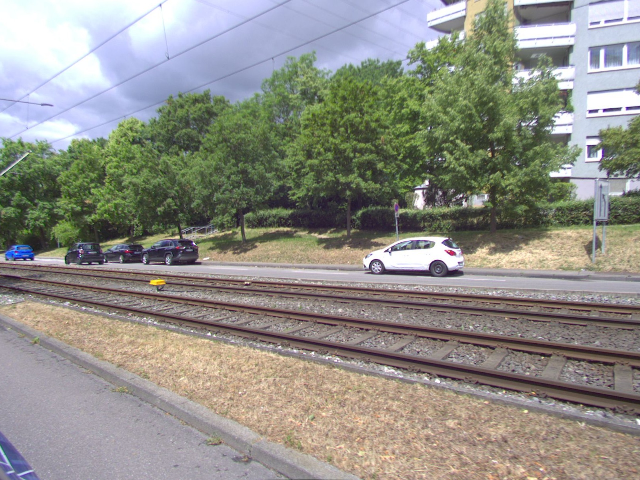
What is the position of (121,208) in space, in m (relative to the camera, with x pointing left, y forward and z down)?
(18.71, 37.15, -2.91)

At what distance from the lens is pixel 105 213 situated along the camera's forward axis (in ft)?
125

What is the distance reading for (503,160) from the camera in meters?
16.7

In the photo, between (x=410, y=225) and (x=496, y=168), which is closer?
(x=496, y=168)

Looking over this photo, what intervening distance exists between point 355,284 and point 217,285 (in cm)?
521

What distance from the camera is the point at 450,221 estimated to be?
81.0 ft

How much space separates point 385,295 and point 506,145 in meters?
11.6

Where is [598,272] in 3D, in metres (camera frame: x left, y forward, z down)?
(-9.59, 14.01, 1.08)

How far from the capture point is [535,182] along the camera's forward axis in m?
17.5

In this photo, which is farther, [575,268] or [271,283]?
[575,268]

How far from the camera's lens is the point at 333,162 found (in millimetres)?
21371

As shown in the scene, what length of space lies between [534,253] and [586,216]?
6294mm

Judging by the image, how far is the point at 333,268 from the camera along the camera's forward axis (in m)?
19.7

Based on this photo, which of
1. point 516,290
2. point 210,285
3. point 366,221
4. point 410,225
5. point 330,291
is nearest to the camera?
point 516,290

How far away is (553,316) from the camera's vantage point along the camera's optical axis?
6972 mm

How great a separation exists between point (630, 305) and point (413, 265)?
809 cm

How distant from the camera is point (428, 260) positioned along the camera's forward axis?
15.0 metres

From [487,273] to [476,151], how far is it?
5.08m

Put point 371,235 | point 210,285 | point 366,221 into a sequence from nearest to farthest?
point 210,285 → point 371,235 → point 366,221

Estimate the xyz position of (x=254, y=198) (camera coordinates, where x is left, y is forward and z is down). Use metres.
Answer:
(4.50, 27.22, -2.79)

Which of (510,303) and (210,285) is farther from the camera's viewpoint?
(210,285)

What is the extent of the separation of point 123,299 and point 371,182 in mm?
13314

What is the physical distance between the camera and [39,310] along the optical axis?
802cm
